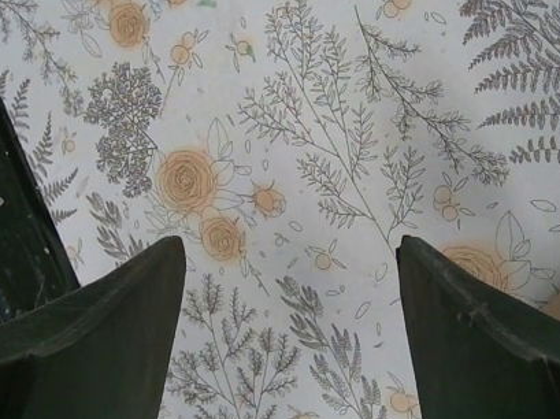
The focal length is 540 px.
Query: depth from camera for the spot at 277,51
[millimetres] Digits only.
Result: 303
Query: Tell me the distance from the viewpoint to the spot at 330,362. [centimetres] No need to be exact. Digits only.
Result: 32
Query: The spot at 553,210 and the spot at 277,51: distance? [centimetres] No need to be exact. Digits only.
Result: 17
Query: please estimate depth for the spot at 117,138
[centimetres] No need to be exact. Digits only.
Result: 35
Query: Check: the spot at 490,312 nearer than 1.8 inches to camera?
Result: No.
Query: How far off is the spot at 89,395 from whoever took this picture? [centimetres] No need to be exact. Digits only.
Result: 9
